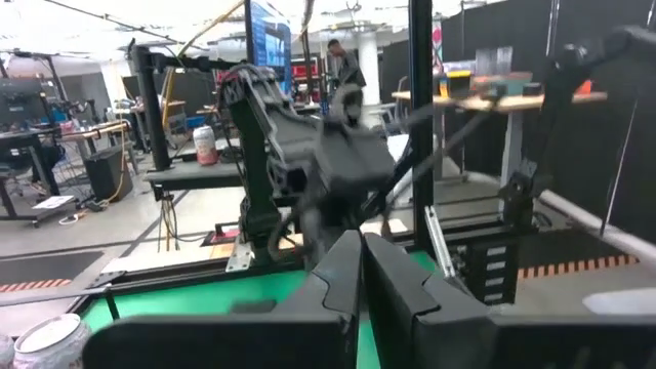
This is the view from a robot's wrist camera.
[request] Hey, which is nearer the camera, the spot at pixel (586, 175) or the spot at pixel (459, 162)?
A) the spot at pixel (459, 162) B) the spot at pixel (586, 175)
[reply] B
[request] How far are the spot at pixel (586, 175) and the spot at pixel (85, 45) from each other?
A) 1.80m B) 3.23m C) 5.80m D) 10.41m
[reply] C
[request] Camera distance of the spot at pixel (39, 215)?
A) 15.58m B) 3.37m C) 7.25m D) 33.47m
[reply] B
[request] What's nearer the camera in this picture, the spot at pixel (405, 297) or the spot at pixel (87, 161)?
A) the spot at pixel (87, 161) B) the spot at pixel (405, 297)
[reply] B
[request] please estimate depth for the spot at pixel (85, 45)
A) 8.69m B) 17.40m C) 4.34m D) 2.17m
[reply] C
[request] What distance is the spot at pixel (26, 114) from the camera at?
A) 6.33m B) 3.33m C) 22.86m D) 12.02m
[reply] B
[request] How far would I have to move to get from the spot at pixel (87, 161) to the spot at pixel (39, 215) in a straight line?
A) 0.38m B) 1.31m C) 0.70m D) 2.43m
[reply] C
